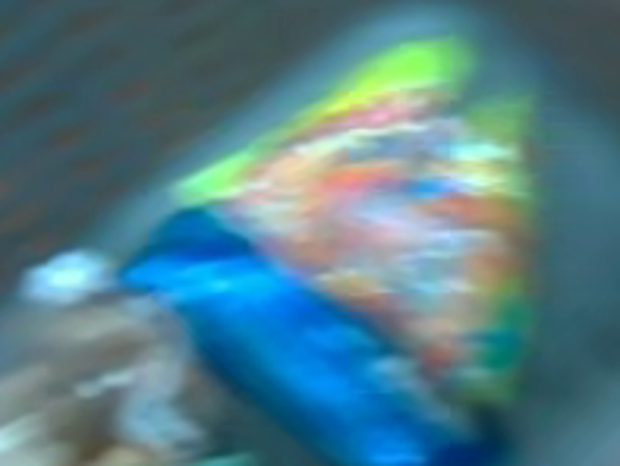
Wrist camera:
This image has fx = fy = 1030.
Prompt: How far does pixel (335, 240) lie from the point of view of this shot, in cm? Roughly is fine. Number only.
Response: 48

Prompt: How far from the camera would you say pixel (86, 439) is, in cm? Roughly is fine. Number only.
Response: 43

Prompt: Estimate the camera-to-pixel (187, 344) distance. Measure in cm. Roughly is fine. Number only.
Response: 47

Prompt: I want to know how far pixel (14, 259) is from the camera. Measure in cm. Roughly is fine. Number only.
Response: 51

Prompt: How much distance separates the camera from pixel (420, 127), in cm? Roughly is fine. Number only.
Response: 48

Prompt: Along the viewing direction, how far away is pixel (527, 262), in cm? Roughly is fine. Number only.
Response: 48

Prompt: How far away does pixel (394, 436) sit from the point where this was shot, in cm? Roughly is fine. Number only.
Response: 43

